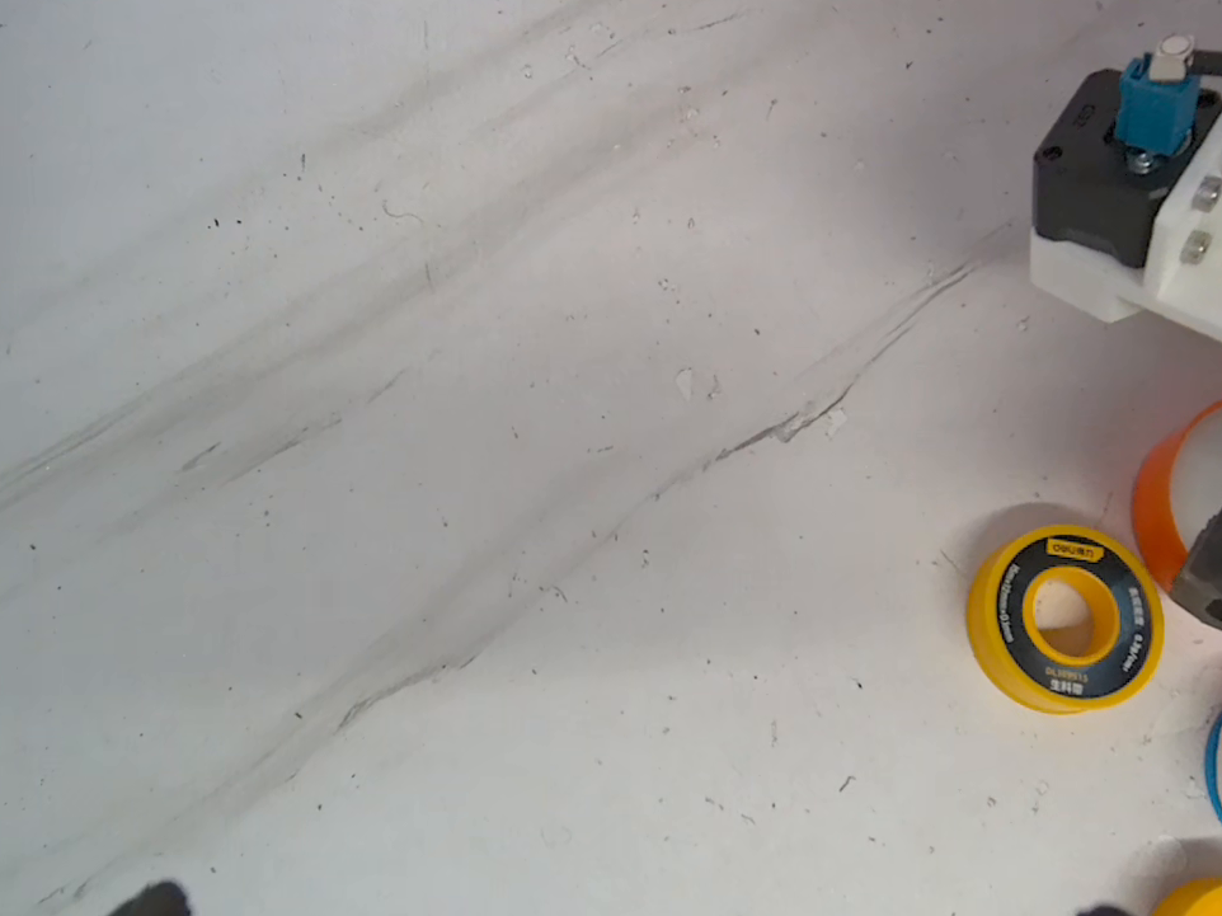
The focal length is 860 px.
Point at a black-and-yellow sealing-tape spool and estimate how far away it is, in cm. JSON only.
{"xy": [1066, 675], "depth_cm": 26.2}
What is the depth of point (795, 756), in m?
0.279
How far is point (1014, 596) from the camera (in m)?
0.269
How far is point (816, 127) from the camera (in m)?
0.338
